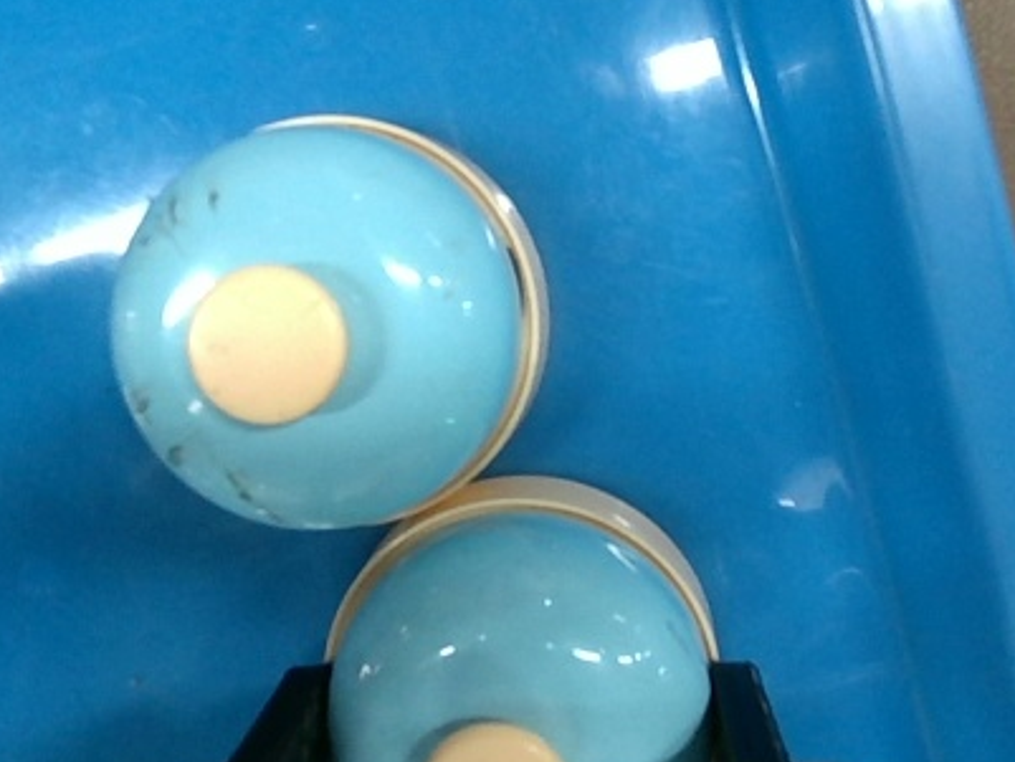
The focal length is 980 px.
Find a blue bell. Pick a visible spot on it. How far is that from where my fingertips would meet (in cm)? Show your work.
Where the fingertips would meet: pixel (521, 707), depth ≈ 16.4 cm
Blue bell: pixel (510, 715), depth ≈ 12.5 cm
Ahead = object depth − fingertip depth = 12.5 − 16.4 = -3.9 cm
Right of the fingertips ≈ 0.1 cm
Down from the fingertips ≈ -1.3 cm
Total distance = √(ahead² + right² + down²) = √((-3.9)² + 0.1² + (-1.3)²) = 4.1 cm
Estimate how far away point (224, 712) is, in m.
0.173
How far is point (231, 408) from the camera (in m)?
0.116
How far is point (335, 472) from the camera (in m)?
0.125
